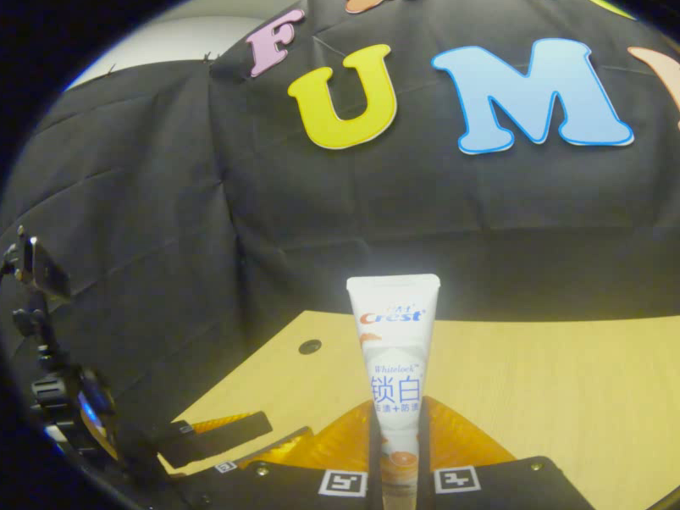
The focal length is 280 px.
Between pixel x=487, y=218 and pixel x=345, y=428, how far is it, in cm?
46.9
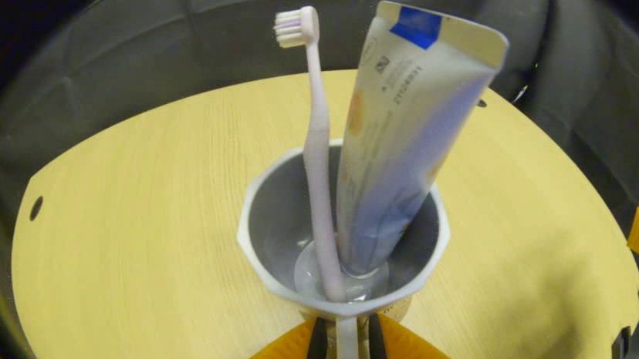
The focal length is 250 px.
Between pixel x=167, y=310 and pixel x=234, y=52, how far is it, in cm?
45.0
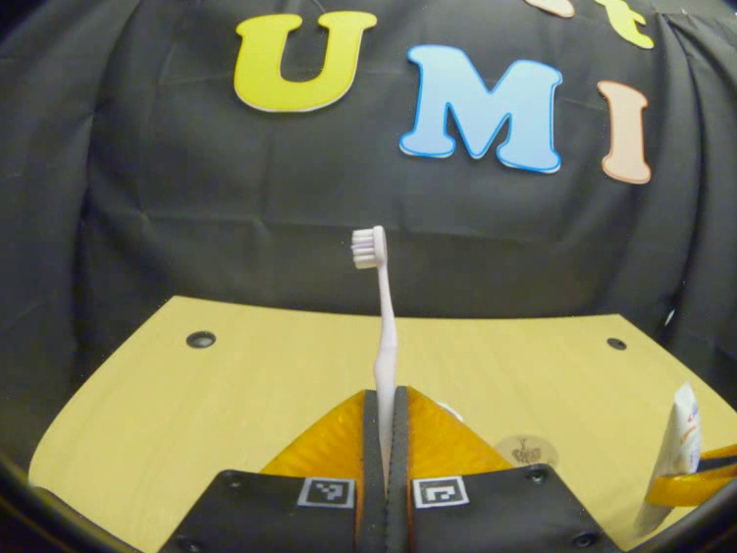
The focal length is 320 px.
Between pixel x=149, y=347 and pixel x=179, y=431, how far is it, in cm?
23.2
